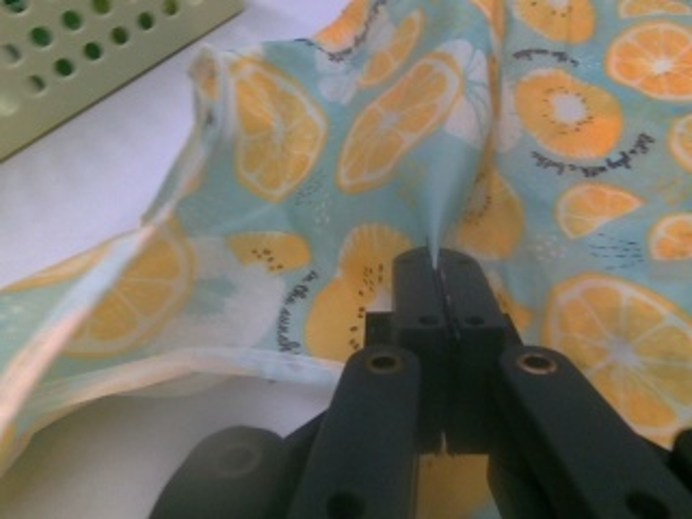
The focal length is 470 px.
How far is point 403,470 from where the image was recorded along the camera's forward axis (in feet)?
0.170

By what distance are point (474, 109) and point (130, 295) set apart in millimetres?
111

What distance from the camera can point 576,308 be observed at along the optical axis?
0.427 feet

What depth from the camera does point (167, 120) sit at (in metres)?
0.232

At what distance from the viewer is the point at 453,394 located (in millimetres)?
78

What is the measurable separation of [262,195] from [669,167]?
144 mm

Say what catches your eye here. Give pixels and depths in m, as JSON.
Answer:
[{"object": "fabric", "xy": [440, 232], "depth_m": 0.118}]

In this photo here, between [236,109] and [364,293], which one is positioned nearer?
[364,293]

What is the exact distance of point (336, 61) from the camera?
19.2cm

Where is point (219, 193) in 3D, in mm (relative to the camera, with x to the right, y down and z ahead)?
(-44, -23, 170)

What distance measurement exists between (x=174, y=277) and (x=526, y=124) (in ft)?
0.442

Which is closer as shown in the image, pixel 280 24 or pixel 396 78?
pixel 396 78

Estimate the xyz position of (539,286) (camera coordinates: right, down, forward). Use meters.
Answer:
(0.060, 0.008, 0.142)

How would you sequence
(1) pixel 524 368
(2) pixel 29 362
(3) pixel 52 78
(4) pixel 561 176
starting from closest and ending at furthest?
(1) pixel 524 368, (2) pixel 29 362, (4) pixel 561 176, (3) pixel 52 78

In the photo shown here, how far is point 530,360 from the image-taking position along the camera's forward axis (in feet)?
0.230

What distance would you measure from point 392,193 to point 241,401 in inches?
2.94

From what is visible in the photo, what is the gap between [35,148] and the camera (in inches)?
9.28

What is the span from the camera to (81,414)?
14.9cm
